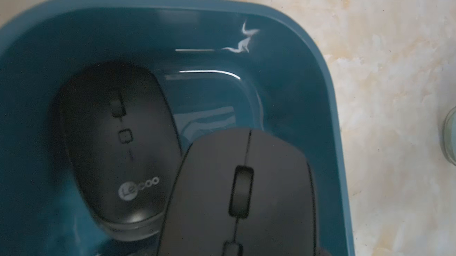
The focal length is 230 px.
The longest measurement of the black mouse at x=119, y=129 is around 9 cm.
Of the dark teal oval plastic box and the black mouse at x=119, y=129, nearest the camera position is the black mouse.
